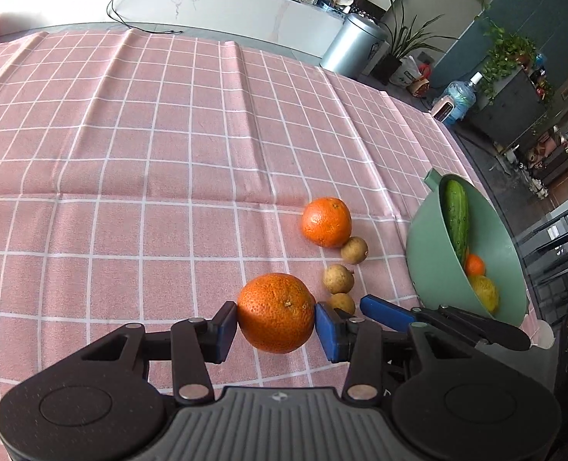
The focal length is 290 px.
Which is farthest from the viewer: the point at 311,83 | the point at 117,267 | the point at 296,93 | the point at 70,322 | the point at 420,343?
the point at 311,83

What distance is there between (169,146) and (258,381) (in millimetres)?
216

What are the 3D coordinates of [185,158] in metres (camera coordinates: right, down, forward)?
(-0.089, -0.066, 0.245)

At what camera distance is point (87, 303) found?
0.508 ft

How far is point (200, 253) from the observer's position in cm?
20.9

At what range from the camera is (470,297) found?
0.674 ft

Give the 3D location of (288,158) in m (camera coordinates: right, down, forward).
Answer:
(0.004, -0.077, 0.303)

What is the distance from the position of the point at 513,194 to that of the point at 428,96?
1.421 m

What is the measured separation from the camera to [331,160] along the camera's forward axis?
33.7 cm

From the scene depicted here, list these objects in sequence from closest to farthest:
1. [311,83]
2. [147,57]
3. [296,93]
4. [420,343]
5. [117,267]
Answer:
[420,343], [117,267], [147,57], [296,93], [311,83]

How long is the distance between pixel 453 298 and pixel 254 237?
18.7 centimetres

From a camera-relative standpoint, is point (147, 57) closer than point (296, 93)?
Yes

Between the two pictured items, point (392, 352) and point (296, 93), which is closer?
point (392, 352)

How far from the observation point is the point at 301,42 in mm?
1461

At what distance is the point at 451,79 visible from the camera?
7.022 feet

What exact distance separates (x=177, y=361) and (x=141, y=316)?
0.117m

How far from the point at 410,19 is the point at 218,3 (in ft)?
4.467

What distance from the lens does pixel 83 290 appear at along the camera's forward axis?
0.517 ft

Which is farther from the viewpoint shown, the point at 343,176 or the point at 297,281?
the point at 343,176

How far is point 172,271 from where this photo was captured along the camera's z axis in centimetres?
19.4

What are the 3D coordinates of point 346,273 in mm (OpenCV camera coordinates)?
(51, 35, 228)

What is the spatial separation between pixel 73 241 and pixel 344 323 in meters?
0.190

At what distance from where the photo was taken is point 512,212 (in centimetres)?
197.3
